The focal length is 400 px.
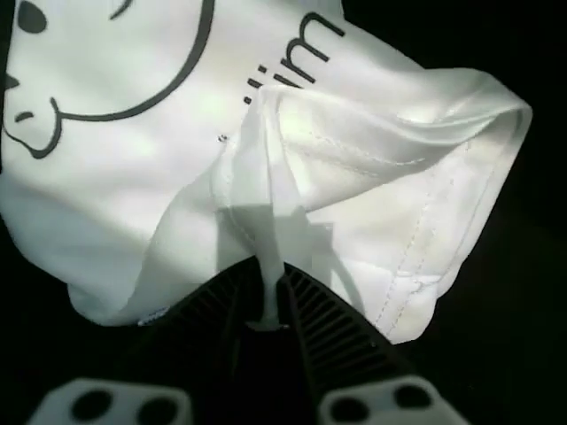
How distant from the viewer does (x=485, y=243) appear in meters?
0.18

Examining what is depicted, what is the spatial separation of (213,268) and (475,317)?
0.432ft

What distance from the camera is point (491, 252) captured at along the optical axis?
18.1 centimetres

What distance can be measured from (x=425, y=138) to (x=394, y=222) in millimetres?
33

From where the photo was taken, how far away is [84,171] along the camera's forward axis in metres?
0.14

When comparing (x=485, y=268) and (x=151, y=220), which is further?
(x=485, y=268)

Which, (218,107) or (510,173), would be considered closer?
(218,107)

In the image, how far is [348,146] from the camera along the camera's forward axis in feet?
0.44

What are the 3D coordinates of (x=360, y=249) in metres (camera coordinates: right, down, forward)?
(0.030, 0.015, 0.148)

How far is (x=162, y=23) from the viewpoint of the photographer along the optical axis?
0.409 feet

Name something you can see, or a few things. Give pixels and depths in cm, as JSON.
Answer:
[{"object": "crumpled white shirt", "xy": [125, 186], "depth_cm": 13.7}]

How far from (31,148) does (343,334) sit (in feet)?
0.38

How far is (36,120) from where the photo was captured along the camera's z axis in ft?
0.43

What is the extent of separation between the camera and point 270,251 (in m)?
0.13

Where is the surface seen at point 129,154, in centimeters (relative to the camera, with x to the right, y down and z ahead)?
(-5.0, -1.8, 13.5)

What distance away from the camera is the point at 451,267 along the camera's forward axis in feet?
0.52

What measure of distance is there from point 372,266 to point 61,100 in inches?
4.78
